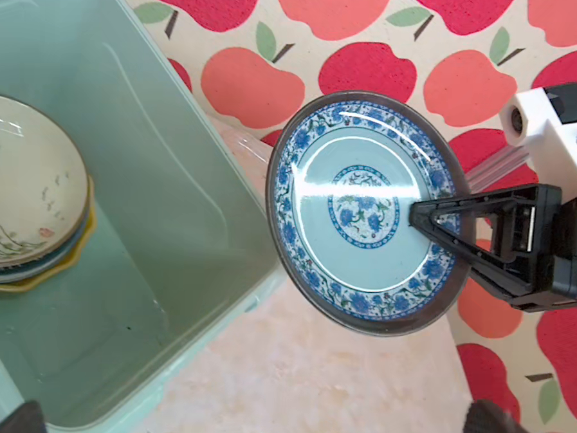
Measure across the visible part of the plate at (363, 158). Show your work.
Real size ≈ 15.3 cm
Edge pixels: (366, 92), (368, 332)
Apparent size = √((368 − 366)² + (332 − 92)²) = 240 px
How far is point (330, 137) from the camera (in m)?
0.305
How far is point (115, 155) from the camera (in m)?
0.483
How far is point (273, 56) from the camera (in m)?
0.702
